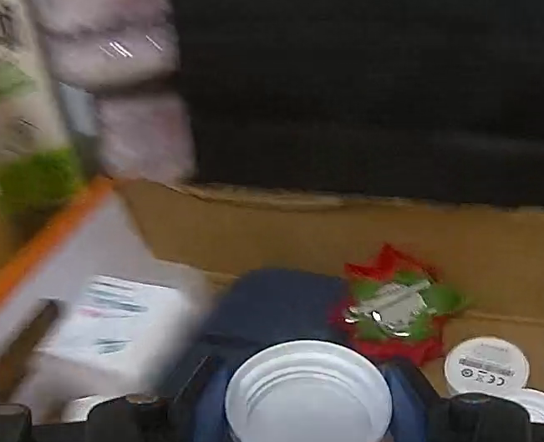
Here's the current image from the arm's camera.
The real-world distance between pixel (427, 164) and pixel (484, 53) is approximately 8 centimetres.
The real-world distance between pixel (307, 207) and pixel (353, 232) is approximately 3 centimetres.
The real-world distance between pixel (136, 4) and pixel (482, 245) is approximately 27 centimetres.
In camera coordinates, pixel (427, 164) has a depth of 37 centimetres.
From the viewpoint of this photo, pixel (484, 53) is 32 centimetres away.
Given pixel (353, 232) and pixel (136, 4), the farther one from the lens is pixel (136, 4).
From the look of it, pixel (307, 207) is 32 centimetres from the camera.
Measured from the camera, pixel (482, 245) is 29 centimetres away.
